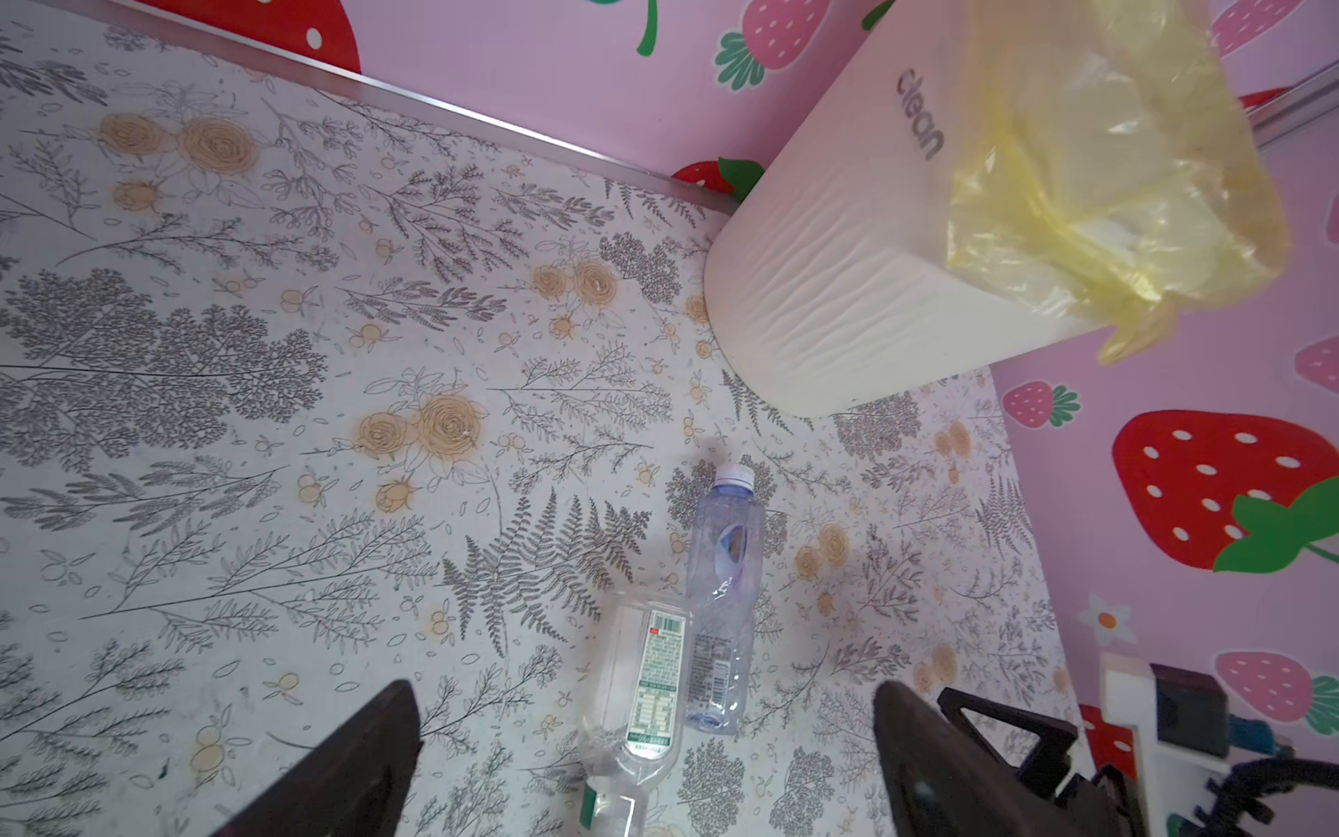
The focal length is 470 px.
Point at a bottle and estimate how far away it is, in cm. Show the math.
Location: (727, 527)
Endpoints: (688, 595), (755, 602)
Span in the image = sqrt((755 - 688)^2 + (602 - 595)^2) = 67 px
Physical span: about 5.0 cm
Distance = focal length * physical span / span in the image = 470 * 5.0 / 67 = 35.1 cm
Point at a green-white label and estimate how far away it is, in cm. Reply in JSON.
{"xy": [662, 652], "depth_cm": 29.7}
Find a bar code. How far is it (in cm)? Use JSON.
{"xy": [722, 664], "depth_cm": 31.9}
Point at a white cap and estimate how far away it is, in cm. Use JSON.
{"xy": [732, 475], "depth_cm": 38.1}
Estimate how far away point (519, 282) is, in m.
0.379
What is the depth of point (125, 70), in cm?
29.3
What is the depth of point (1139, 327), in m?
0.243
